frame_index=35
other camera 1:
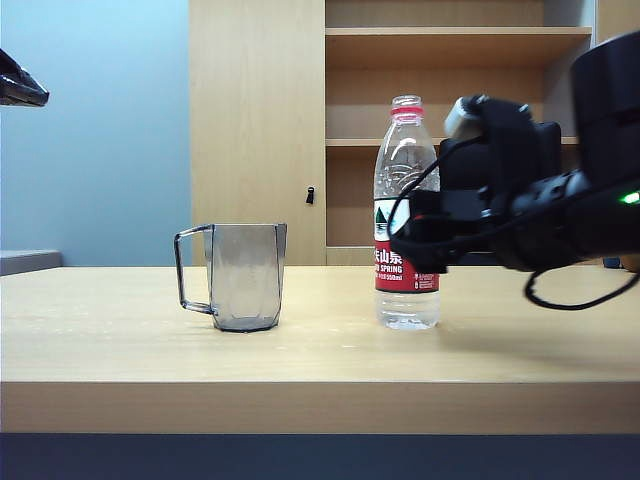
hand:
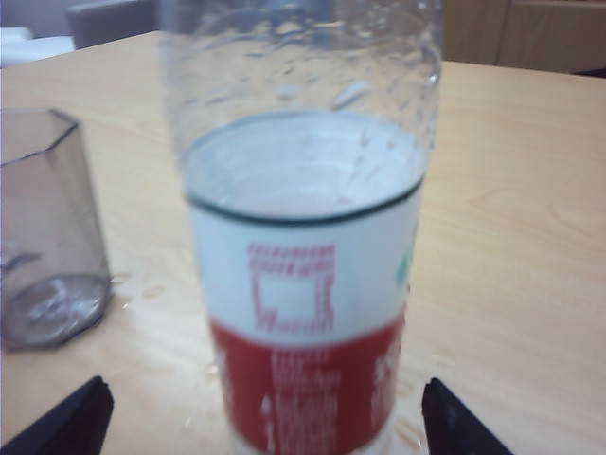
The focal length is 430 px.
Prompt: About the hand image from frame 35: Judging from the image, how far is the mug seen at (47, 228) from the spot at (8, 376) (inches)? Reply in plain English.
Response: Just about 3.0 in.

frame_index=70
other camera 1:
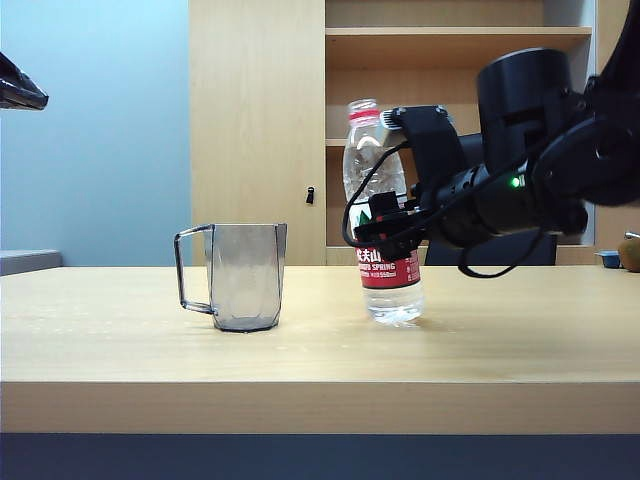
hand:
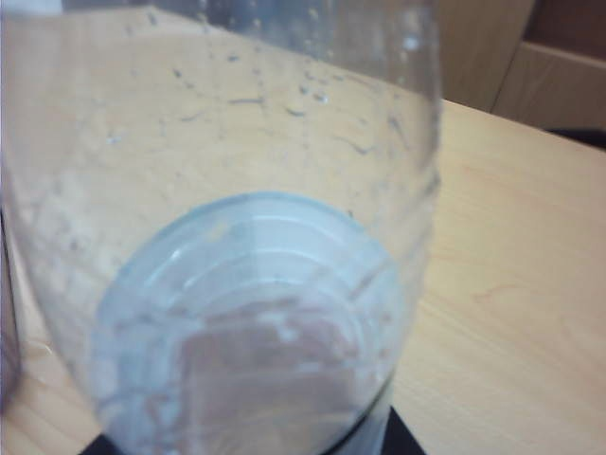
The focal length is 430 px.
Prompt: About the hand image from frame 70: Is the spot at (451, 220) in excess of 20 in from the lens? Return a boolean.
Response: false

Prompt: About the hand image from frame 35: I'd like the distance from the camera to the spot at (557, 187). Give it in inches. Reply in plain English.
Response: 14.4 in from the camera.

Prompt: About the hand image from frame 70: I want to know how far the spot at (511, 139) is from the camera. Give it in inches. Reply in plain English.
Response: Looks like 23.1 in.

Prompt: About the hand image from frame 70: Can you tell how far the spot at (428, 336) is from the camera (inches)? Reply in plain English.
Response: 10.2 in or so.

